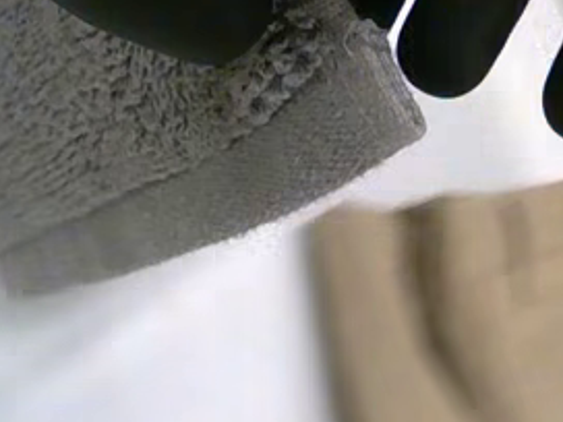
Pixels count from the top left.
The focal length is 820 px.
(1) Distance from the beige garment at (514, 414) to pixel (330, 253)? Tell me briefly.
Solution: 109 mm
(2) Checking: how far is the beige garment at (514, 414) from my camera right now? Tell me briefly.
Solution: The depth is 369 mm.
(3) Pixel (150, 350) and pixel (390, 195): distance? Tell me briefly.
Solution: The distance is about 175 mm.
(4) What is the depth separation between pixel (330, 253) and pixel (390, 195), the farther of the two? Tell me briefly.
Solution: 78 mm more distance.
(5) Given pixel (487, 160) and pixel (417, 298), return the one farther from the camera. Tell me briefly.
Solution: It would be pixel (487, 160).
